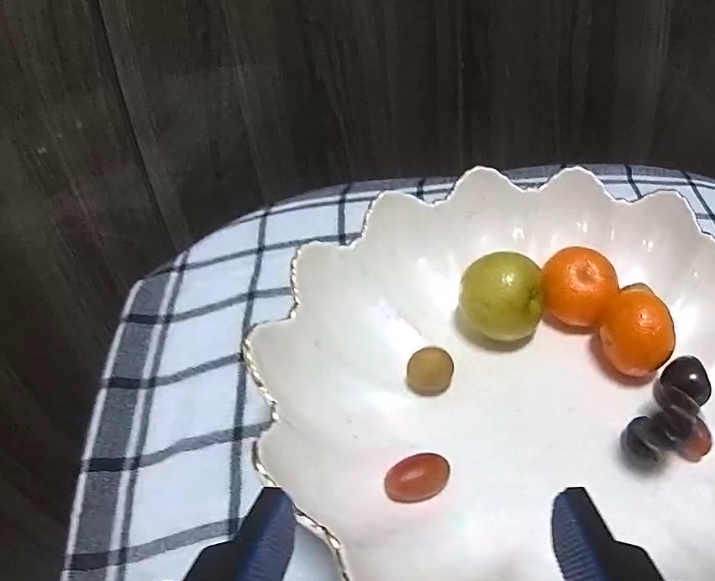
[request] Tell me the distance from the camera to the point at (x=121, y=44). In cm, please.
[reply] 34.5 centimeters
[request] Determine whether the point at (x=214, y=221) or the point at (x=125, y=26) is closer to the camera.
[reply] the point at (x=125, y=26)
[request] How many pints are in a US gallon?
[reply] There are 8 US pints in a US gallon.
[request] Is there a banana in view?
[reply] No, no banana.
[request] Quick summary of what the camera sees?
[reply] A wrist or gripper view of a white scalloped-edge bowl with assorted small fruits in it, on a checked cloth in front of a dark wood-look surface.
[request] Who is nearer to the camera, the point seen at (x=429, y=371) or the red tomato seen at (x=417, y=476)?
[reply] the red tomato
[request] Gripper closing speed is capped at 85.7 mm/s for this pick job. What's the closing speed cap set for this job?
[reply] 85.7 mm/s
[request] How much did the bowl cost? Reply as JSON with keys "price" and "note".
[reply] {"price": null, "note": "can't tell the price from a photo"}
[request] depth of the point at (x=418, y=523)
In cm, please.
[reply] 19.8 centimeters
